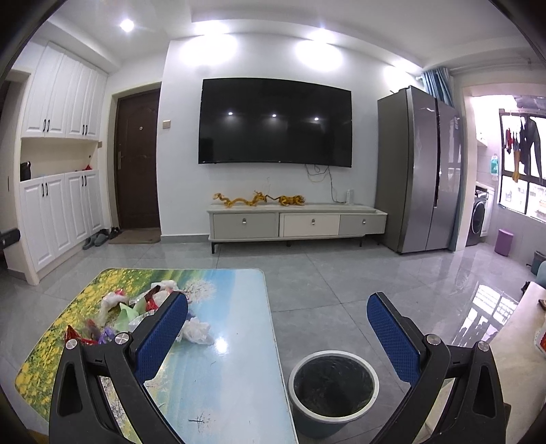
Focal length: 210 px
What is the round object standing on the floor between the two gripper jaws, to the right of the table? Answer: A bin with a black liner
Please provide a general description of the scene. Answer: The photo shows a bright room with white walls and a shiny grey tiled floor, furnished along its edges with cabinets and household appliances. In the foreground, a table with a patterned surface holds a pile of assorted items, and the dark jaws of a gripper are visible at the bottom. An opening on the right leads to an area with a window and hanging clothes.
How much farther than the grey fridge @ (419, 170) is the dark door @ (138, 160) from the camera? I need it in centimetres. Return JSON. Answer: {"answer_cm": 65}
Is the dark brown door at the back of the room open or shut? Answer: The dark brown door is shut.
